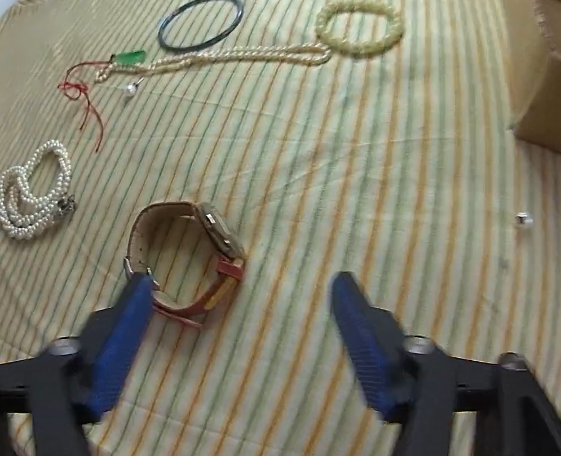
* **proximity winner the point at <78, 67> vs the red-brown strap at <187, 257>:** the red-brown strap at <187, 257>
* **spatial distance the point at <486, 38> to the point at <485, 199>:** 12.0 centimetres
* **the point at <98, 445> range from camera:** 14.4 centimetres
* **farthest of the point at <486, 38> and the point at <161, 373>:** the point at <486, 38>
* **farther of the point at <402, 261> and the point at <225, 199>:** the point at <225, 199>
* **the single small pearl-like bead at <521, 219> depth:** 14.4 centimetres
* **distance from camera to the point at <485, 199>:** 15.2 centimetres
